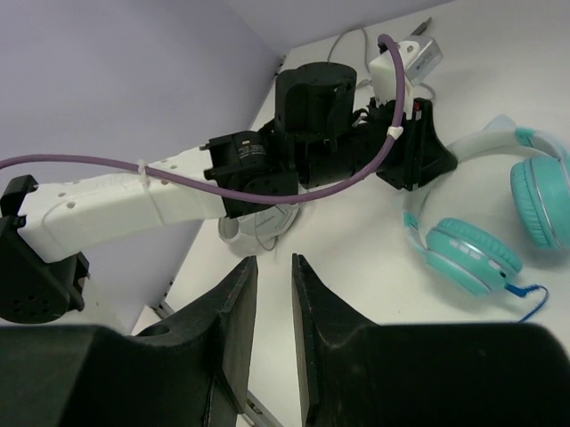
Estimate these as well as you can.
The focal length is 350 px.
(1) Give me the fingertip distance to the headphones @ (x=469, y=257). Use millimetres. A rough figure will do.
Solution: approximately 238 millimetres
